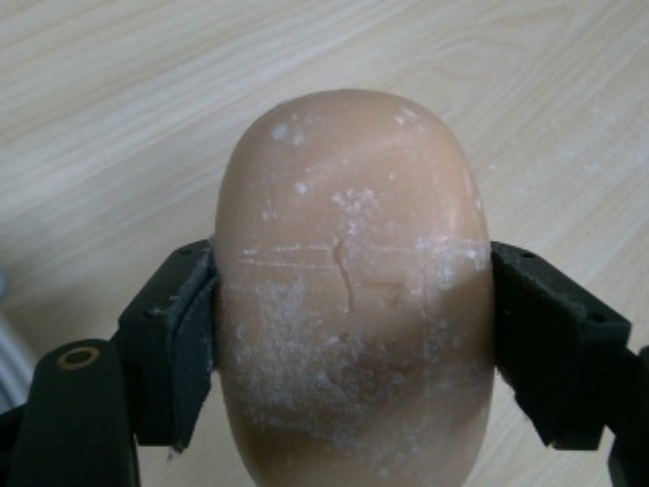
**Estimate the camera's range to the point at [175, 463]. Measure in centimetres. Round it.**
The point at [175, 463] sits about 17 centimetres away.

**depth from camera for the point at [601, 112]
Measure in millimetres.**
279 millimetres.

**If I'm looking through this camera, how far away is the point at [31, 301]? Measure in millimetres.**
165 millimetres.

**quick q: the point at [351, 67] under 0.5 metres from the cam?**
yes

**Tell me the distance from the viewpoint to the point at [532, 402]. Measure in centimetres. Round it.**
About 8 centimetres.

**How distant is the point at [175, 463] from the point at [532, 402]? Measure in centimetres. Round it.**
About 14 centimetres.

